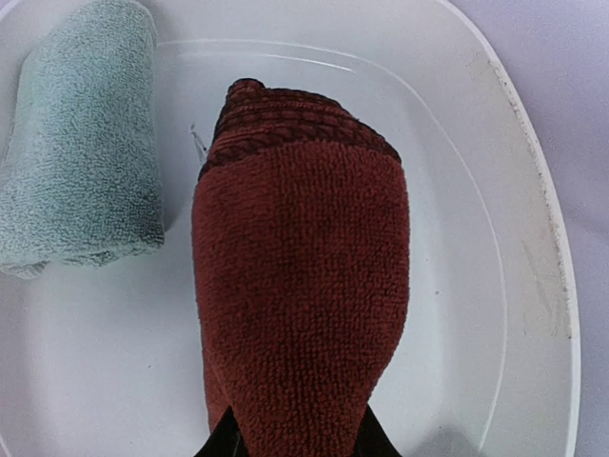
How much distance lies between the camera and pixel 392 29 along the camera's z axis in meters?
0.171

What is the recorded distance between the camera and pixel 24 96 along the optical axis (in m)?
0.104

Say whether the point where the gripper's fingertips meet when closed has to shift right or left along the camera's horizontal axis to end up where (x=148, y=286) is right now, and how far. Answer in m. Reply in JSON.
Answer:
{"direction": "left", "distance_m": 0.073}

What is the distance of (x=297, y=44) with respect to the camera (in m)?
0.190

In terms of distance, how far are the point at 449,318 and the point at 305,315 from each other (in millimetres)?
147

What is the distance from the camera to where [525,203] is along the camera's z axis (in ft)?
0.436

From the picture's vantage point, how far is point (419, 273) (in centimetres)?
18.1

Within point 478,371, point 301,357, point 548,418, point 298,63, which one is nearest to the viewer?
point 301,357

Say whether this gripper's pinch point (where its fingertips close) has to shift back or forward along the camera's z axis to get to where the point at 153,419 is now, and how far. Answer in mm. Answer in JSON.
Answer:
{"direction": "forward", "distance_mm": 38}

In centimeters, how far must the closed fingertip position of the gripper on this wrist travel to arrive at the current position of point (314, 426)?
3.9

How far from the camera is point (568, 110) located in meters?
0.128

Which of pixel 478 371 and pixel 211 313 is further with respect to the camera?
pixel 478 371

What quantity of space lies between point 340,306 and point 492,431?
15.3 cm

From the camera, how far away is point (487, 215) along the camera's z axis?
0.515 feet

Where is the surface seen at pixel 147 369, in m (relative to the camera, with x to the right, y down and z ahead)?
(-0.072, 0.068, 0.138)

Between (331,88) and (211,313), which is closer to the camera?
(211,313)

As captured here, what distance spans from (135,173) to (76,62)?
60 millimetres

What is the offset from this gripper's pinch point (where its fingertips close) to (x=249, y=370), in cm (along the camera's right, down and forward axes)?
(-1.0, -2.4, -3.3)

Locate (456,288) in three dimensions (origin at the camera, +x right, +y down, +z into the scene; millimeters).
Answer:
(95, 35, 175)

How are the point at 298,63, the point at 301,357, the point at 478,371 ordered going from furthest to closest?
1. the point at 298,63
2. the point at 478,371
3. the point at 301,357

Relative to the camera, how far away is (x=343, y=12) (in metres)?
0.167

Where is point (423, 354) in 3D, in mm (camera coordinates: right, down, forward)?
(74, 72, 168)

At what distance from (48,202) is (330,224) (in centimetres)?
10.2

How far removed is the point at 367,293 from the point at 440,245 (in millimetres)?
140

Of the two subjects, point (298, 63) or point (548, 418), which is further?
point (298, 63)

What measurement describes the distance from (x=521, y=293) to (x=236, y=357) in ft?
0.471

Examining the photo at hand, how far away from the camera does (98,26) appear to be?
11.3 centimetres
